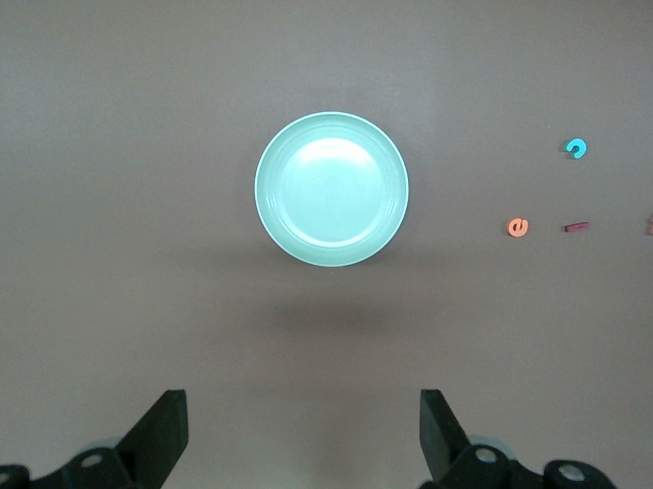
The distance from the camera to pixel (412, 169) comes out to 0.52 metres.
In the real scene, pixel (283, 466) and pixel (381, 460) are separated by 0.15 metres, point to point.
Pixel (283, 466) has a depth from the camera of 0.62 metres.
From pixel (491, 369) to pixel (521, 380) it is 0.05 metres.
